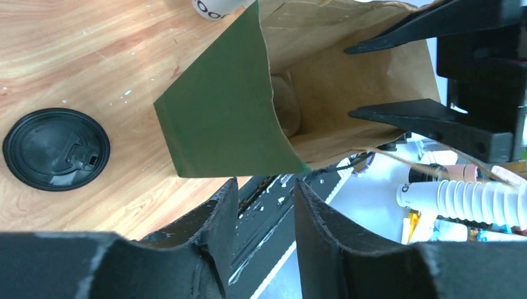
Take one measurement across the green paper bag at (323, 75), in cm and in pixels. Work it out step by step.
Real span: about 32.3 cm
Opposite edges: (158, 117), (427, 49)
Span in the image = sqrt((427 - 158)^2 + (117 - 49)^2) = 277 px
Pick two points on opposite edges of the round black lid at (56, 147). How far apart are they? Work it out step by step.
Real span: about 9.0 cm
Opposite edges: (56, 108), (56, 190)
Span in the image = 190 - 108 = 82 px
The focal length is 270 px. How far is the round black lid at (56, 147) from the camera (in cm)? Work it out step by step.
Distance = focal length * real span / span in the image = 270 * 9.0 / 82 = 29.6 cm
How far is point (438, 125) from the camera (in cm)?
19.5
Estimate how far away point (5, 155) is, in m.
0.264
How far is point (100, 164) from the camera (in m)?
0.314
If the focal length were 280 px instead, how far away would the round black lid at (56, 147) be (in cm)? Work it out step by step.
Distance = focal length * real span / span in the image = 280 * 9.0 / 82 = 30.7 cm
